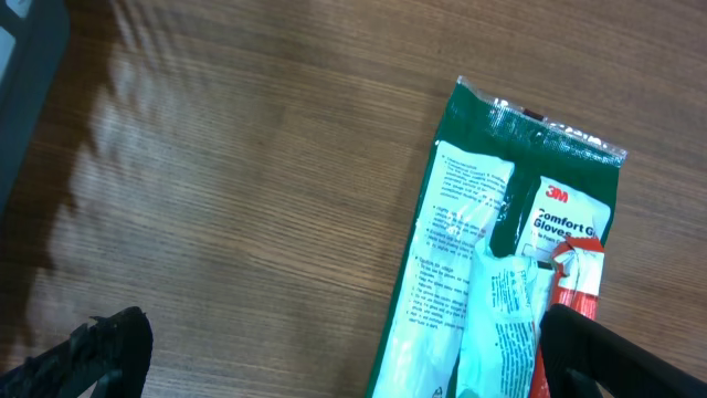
Q: Between the surface at (649, 58) and the surface at (440, 54), what's the distance?
A: 175 millimetres
Q: Which is further into the scene, the surface at (563, 233) or the surface at (649, 58)?
A: the surface at (649, 58)
Q: What's the z-distance of the surface at (23, 121) from the camera?
A: 199 millimetres
Q: Can you tell if the surface at (646, 305) is more than 100 millimetres away from the camera? (yes/no)
A: yes
Q: The surface at (563, 233) to the surface at (378, 82), how far?
A: 158 millimetres
Q: how far between the surface at (460, 142) and the surface at (23, 121)
A: 258 millimetres
Q: Estimate depth: the surface at (440, 54).
A: 254 millimetres
